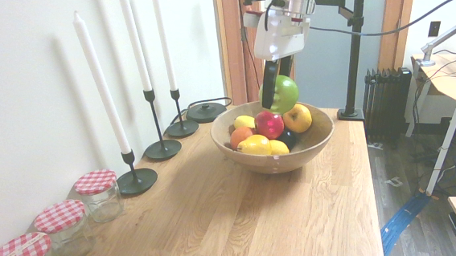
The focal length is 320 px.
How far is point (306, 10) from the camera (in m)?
0.58
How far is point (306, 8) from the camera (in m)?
0.58
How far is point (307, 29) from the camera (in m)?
0.69
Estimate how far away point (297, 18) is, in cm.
59.2
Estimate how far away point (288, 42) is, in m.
0.61
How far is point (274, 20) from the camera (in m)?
0.53
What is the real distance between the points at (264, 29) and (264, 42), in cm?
2.1
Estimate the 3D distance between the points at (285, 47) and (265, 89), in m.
0.09
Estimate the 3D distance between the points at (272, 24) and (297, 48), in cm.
14.8
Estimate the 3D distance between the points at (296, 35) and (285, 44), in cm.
6.3
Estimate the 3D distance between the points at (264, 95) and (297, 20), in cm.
15.6
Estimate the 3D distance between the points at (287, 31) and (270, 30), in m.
0.07
